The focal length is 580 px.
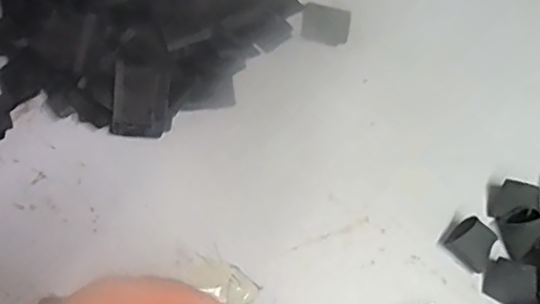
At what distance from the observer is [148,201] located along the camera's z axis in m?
0.506

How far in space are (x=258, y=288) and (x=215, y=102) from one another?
18.2cm

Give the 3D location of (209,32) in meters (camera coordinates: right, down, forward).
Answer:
(-0.059, -0.117, 0.562)

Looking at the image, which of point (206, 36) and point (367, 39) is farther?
point (367, 39)

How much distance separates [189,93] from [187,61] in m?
0.030

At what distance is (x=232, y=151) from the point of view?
1.763 ft

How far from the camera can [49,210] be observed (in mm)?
494

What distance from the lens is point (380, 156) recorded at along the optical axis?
0.556m

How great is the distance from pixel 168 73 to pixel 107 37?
0.063 m

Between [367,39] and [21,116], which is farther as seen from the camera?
[367,39]

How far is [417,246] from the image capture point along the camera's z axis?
1.687 feet

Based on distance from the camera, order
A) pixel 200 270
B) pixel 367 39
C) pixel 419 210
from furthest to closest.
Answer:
pixel 367 39 > pixel 419 210 > pixel 200 270

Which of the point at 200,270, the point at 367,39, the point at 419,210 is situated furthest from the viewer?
the point at 367,39

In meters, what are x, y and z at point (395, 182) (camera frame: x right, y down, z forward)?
(0.117, 0.029, 0.543)

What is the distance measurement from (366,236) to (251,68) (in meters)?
0.198

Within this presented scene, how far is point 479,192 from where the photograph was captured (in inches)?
21.56

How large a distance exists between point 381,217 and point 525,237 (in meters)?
0.122

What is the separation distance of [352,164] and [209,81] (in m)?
0.157

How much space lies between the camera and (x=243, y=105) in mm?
561

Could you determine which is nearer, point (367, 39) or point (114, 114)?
point (114, 114)

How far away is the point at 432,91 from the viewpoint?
61.6 centimetres

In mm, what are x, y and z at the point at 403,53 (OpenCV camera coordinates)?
(143, -106, 633)

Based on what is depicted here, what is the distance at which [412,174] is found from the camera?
0.551m
